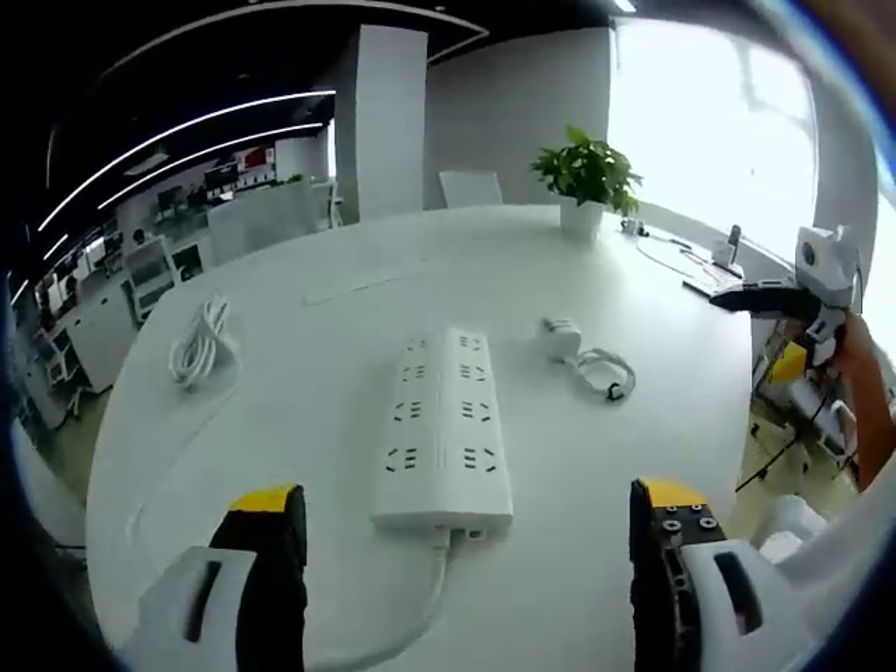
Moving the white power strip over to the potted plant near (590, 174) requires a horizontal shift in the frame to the right.
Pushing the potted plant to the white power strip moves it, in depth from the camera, closer
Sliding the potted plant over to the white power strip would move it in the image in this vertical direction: down.
